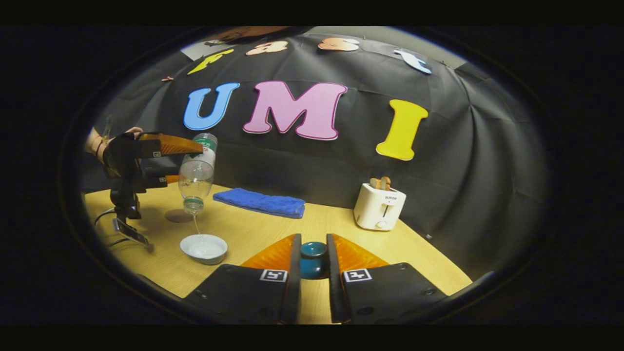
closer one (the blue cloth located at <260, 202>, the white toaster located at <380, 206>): The white toaster.
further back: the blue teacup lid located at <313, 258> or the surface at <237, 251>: The surface at <237, 251>.
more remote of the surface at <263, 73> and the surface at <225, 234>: The surface at <263, 73>.
